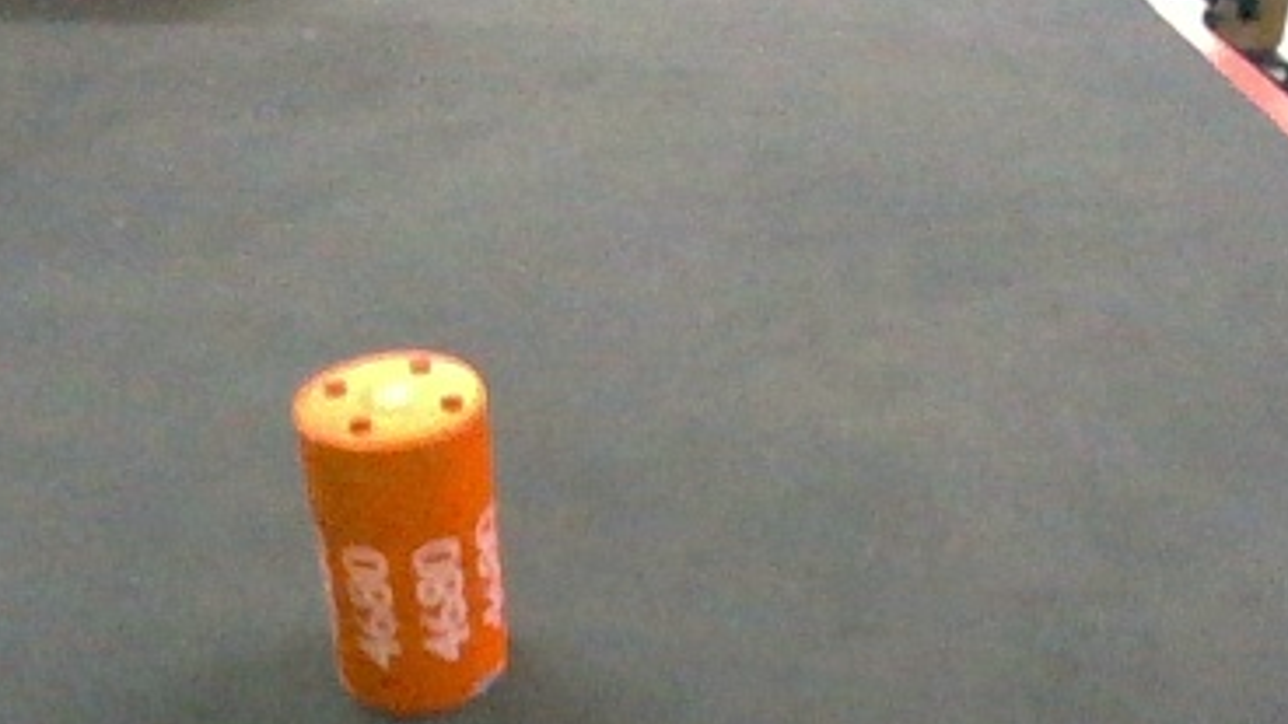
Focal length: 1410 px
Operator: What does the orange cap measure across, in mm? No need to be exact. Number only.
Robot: 42
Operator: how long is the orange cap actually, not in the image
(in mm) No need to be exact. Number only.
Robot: 93
